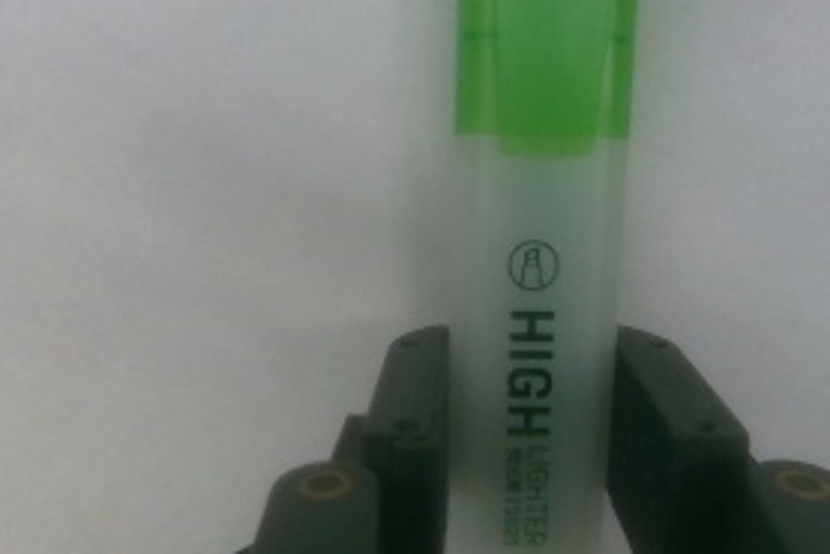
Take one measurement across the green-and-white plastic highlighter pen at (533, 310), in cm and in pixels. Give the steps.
True span ≈ 2.0 cm
Edge pixels: (459, 308), (611, 313)
Span in the image = √((611 − 459)² + (313 − 308)²) = 152 px
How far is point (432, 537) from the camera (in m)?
0.074
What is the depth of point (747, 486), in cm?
7.0
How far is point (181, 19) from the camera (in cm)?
11.1
